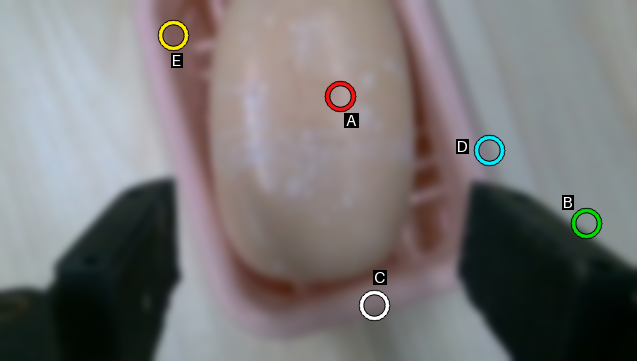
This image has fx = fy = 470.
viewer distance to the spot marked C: 13 centimetres
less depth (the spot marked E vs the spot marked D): The spot marked E
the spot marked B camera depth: 17 centimetres
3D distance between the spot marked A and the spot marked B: 10 centimetres
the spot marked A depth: 12 centimetres
